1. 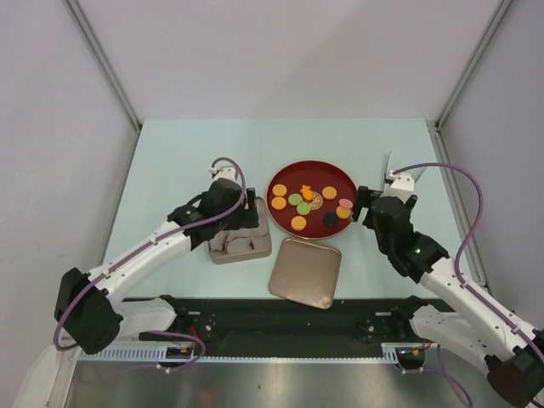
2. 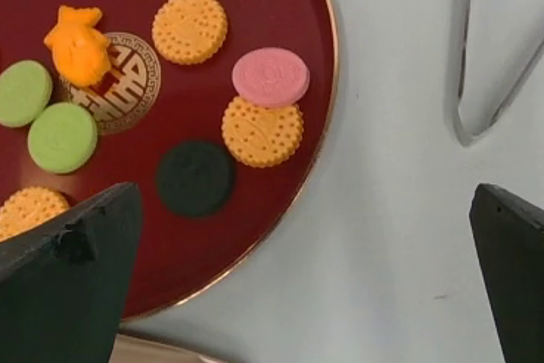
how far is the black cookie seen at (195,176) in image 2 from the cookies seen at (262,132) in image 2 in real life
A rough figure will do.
46 mm
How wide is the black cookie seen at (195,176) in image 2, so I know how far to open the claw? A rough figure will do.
46 mm
